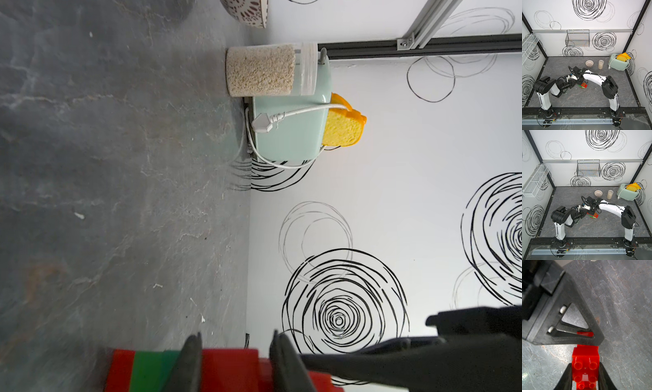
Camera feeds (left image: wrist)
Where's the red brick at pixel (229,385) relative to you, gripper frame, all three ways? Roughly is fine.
Travel 0 cm left, 0 cm down and 1 cm back.
